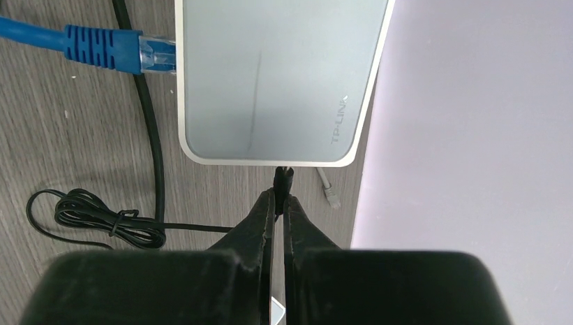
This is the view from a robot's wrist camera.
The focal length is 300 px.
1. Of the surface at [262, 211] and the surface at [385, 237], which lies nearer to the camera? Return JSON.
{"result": "surface at [262, 211]"}
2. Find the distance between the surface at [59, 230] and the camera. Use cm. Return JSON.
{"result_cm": 19.0}
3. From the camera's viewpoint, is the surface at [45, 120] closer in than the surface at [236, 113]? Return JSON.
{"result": false}
